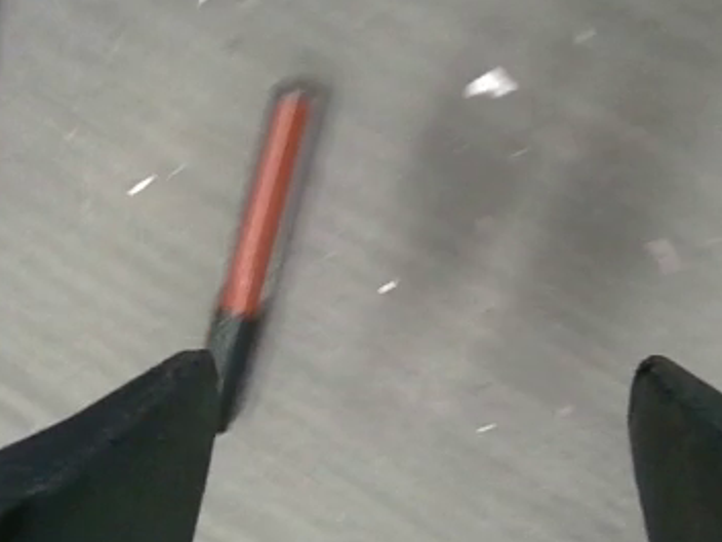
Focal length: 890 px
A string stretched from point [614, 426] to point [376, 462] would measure 71 millimetres.
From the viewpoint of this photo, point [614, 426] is 243 millimetres away.
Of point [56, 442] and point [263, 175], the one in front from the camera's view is point [56, 442].
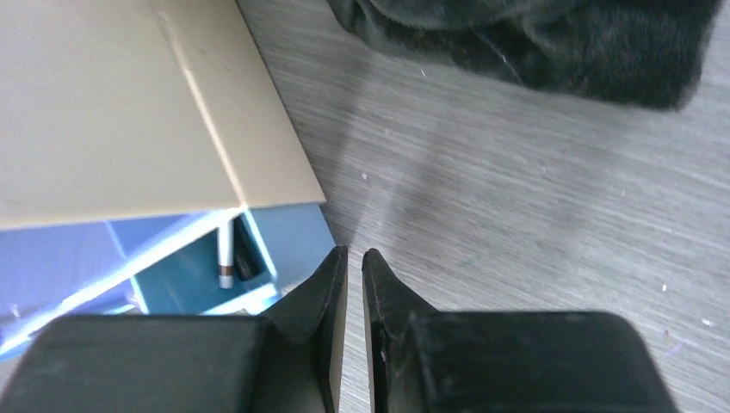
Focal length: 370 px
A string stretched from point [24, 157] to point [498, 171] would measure 178 millimetres.
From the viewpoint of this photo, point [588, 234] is 176 millimetres away.
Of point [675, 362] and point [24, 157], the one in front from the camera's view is point [24, 157].
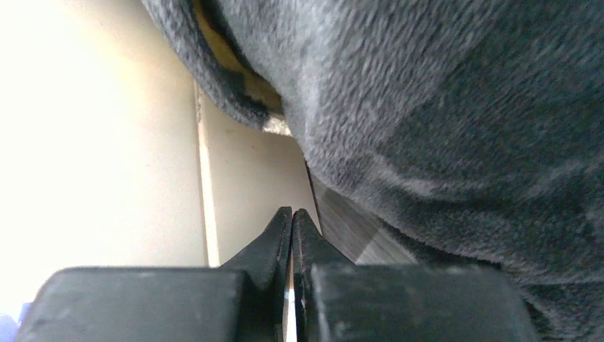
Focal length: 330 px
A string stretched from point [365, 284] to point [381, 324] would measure 4 millimetres.
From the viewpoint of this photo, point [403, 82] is 69 millimetres away.
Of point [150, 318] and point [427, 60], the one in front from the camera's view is point [150, 318].
